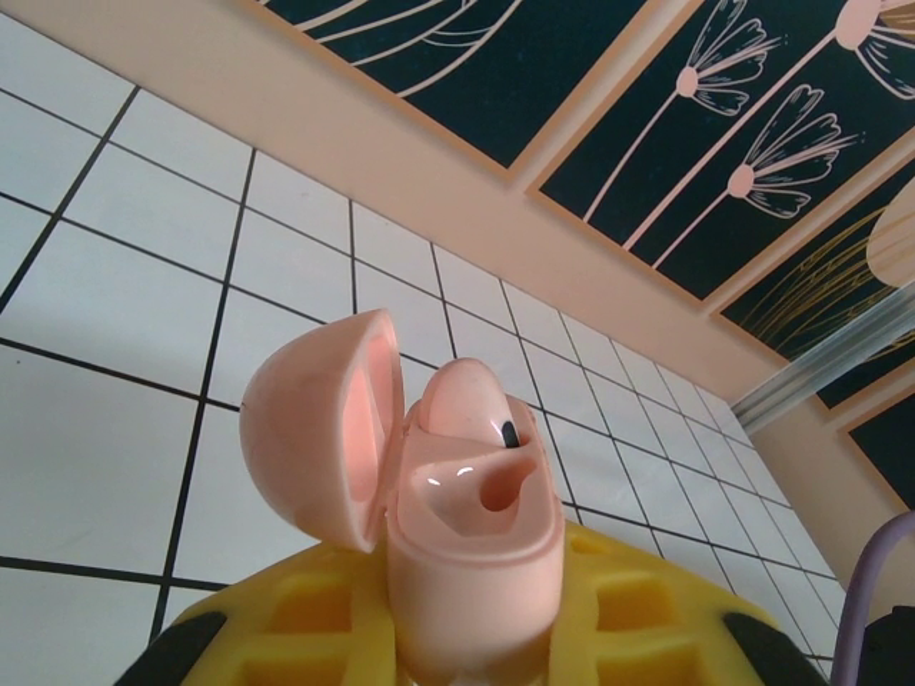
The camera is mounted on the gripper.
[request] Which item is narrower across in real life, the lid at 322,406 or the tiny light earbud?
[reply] The tiny light earbud
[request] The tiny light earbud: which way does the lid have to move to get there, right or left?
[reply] Right
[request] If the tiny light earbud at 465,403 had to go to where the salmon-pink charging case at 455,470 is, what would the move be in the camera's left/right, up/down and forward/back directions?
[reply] Left by 1 millimetre, down by 8 millimetres, back by 7 millimetres
